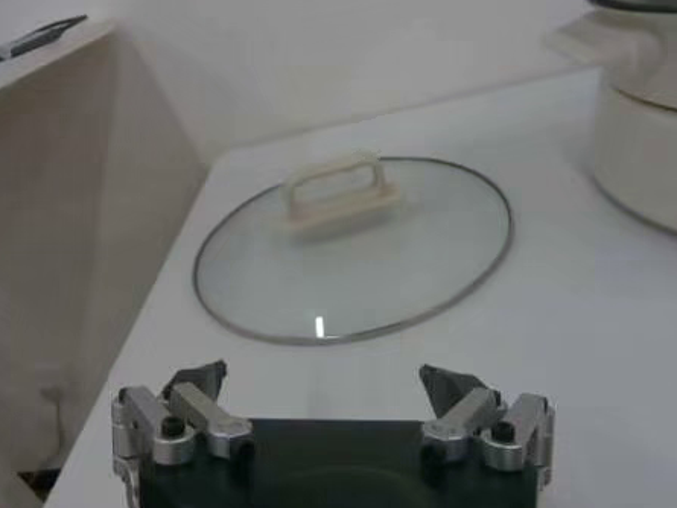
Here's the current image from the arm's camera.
Range to the spot at pixel 397,239? (in m) Format: JSON
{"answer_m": 0.427}
what depth is the spot at pixel 414,400 at
(in m) Format: JSON
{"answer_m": 0.291}
What's the depth of the spot at pixel 604,40 in this frame? (in m) Format: JSON
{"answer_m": 0.320}
How far into the scene is the spot at pixel 551,76, counting from the camera? (in m) Format: JSON
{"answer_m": 0.652}
Tell me: the spot at pixel 373,166 or the spot at pixel 332,107, which is nearer the camera? Format: JSON
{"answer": "spot at pixel 373,166"}
What's the depth of the spot at pixel 125,234 in this frame? (in m) Format: JSON
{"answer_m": 0.794}
Q: distance between the spot at pixel 125,234 and the spot at pixel 332,107? (in m) Format: JSON
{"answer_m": 0.395}
